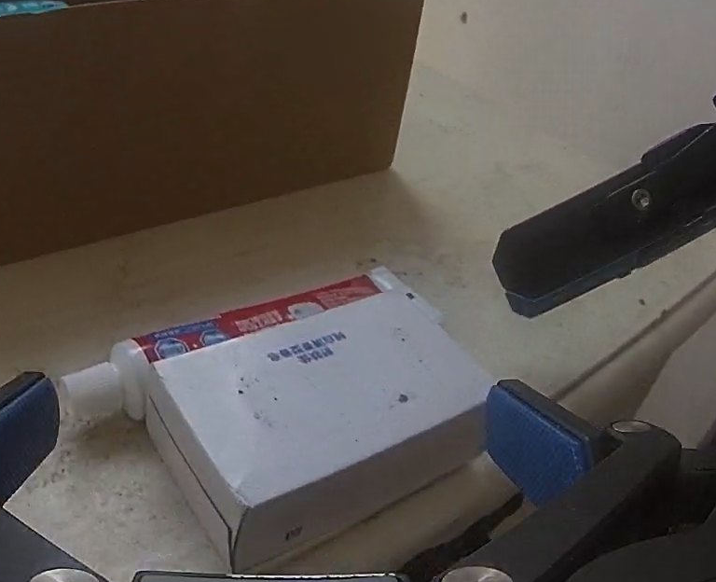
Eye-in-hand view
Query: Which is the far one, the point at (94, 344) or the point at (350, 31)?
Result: The point at (350, 31).
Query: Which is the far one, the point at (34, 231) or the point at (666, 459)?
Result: The point at (34, 231).
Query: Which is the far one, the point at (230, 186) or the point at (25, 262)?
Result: The point at (230, 186).
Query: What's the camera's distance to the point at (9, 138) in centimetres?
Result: Approximately 25.3 cm.
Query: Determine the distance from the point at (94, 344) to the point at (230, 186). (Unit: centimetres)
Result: Approximately 11.6 cm.
